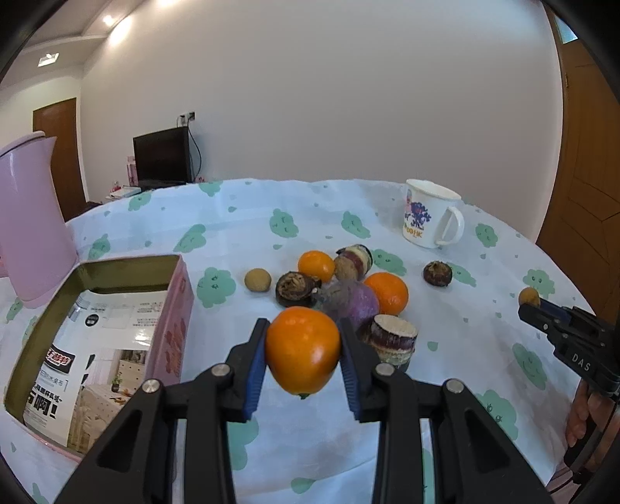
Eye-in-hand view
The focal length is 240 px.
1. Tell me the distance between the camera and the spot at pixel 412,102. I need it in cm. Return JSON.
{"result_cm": 91.2}
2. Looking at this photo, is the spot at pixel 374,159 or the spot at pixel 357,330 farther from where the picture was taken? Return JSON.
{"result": "spot at pixel 374,159"}
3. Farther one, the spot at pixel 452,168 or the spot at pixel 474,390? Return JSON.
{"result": "spot at pixel 452,168"}
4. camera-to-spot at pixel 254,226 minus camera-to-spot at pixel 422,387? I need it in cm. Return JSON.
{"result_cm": 29.2}
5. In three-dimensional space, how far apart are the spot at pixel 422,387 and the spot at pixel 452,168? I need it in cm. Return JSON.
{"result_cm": 131.7}
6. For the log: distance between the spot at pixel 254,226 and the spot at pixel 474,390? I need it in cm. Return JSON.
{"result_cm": 35.6}
